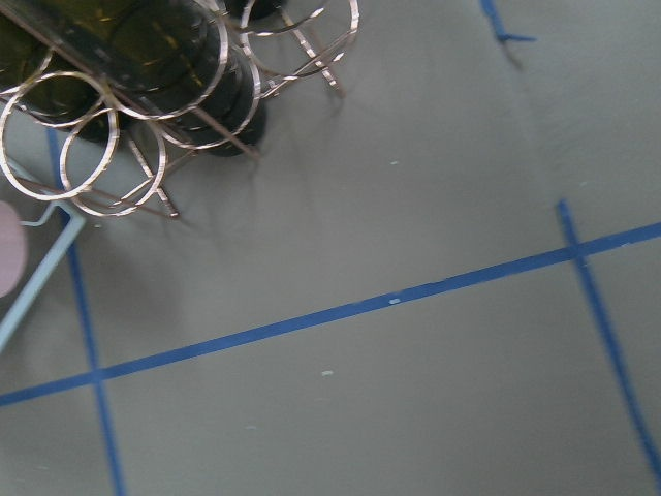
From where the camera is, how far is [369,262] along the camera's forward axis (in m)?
0.379

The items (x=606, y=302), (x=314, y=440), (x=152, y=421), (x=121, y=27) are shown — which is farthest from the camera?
(x=152, y=421)

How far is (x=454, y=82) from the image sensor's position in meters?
0.383

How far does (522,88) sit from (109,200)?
1.179ft

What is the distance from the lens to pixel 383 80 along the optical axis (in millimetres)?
394

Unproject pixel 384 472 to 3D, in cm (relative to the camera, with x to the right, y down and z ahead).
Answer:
(4.0, 16.6, 36.0)

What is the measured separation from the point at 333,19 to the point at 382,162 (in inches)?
5.27

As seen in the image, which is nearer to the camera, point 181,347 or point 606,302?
point 606,302

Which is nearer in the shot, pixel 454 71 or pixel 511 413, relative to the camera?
pixel 511 413

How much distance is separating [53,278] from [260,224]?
0.651 feet

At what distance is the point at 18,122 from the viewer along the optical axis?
0.456 m

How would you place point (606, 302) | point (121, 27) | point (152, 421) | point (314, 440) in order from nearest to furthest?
point (121, 27)
point (606, 302)
point (314, 440)
point (152, 421)

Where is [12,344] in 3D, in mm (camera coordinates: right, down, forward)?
(-286, 84, 431)

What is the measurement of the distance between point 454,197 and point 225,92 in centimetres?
18.7

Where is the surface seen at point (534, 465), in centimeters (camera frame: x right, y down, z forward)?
(14.5, 15.3, 34.1)

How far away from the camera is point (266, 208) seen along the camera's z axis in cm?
40.0

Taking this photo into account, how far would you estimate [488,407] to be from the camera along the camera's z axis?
351 millimetres

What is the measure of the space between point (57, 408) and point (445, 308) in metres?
0.342

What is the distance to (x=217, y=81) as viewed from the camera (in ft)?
1.031

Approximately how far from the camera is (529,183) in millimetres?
363

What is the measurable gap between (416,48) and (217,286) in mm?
256

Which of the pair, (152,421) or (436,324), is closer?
(436,324)

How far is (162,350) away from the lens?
403 millimetres
